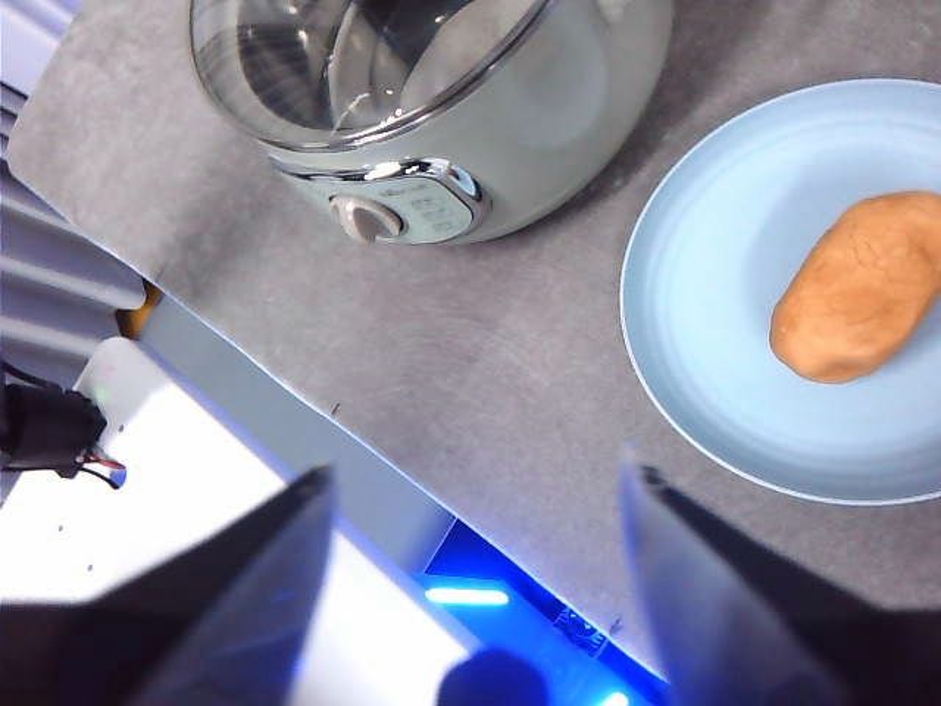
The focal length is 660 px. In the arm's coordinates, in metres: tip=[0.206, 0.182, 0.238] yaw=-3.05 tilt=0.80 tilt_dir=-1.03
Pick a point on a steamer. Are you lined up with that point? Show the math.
Steamer: at (559, 119)
Spot straight below the gripper: (663, 539)
Offset right in the image ~ -0.020 m
Offset up in the image ~ 0.189 m
Image right, in the arm's axes = (cos(yaw), sin(yaw)) = (cos(-3.05), sin(-3.05)) = (-0.996, -0.091)
Image up, in the arm's axes = (-sin(yaw), cos(yaw)) = (0.091, -0.996)
Move = offset right * image right + offset up * image up = -0.020 * (-0.996, -0.091) + 0.189 * (0.091, -0.996) = (0.037, -0.186) m
New position = tip + move = (0.206, 0.182) + (0.037, -0.186) = (0.243, -0.004) m
Distance to move = sqrt(0.037**2 + (-0.186)**2) = 0.190 m
Lined up (within 0.02 m)? 0.190 >= 0.02, so no
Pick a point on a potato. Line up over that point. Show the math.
Potato: at (860, 287)
Spot straight below the gripper: (663, 539)
Offset right in the image ~ 0.095 m
Offset up in the image ~ 0.093 m
Image right, in the arm's axes = (cos(yaw), sin(yaw)) = (cos(-3.05), sin(-3.05)) = (-0.996, -0.091)
Image up, in the arm's axes = (-sin(yaw), cos(yaw)) = (0.091, -0.996)
Move = offset right * image right + offset up * image up = 0.095 * (-0.996, -0.091) + 0.093 * (0.091, -0.996) = (-0.086, -0.101) m
New position = tip + move = (0.206, 0.182) + (-0.086, -0.101) = (0.120, 0.081) m
Distance to move = sqrt((-0.086)**2 + (-0.101)**2) = 0.133 m
Lined up already (within 0.02 m)? 0.133 >= 0.02, so no
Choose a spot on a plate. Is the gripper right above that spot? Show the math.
Plate: at (706, 339)
Spot straight below the gripper: (663, 539)
Offset right in the image ~ 0.031 m
Offset up in the image ~ 0.098 m
Image right, in the arm's axes = (cos(yaw), sin(yaw)) = (cos(-3.05), sin(-3.05)) = (-0.996, -0.091)
Image up, in the arm's axes = (-sin(yaw), cos(yaw)) = (0.091, -0.996)
Move = offset right * image right + offset up * image up = 0.031 * (-0.996, -0.091) + 0.098 * (0.091, -0.996) = (-0.022, -0.100) m
New position = tip + move = (0.206, 0.182) + (-0.022, -0.100) = (0.184, 0.082) m
Distance to move = sqrt((-0.022)**2 + (-0.100)**2) = 0.102 m
Lined up (within 0.02 m)? 0.102 >= 0.02, so no
